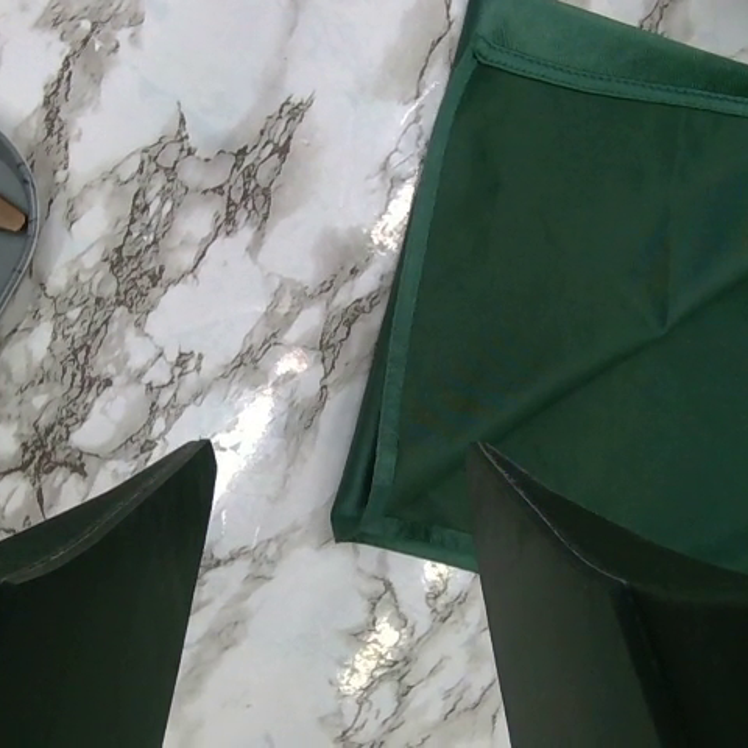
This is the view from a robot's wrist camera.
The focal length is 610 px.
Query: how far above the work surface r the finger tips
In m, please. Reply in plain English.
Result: The drop is 0.124 m.
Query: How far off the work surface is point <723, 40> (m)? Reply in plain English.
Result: It's 0.000 m up.
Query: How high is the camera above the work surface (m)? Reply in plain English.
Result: The camera is at 0.272 m.
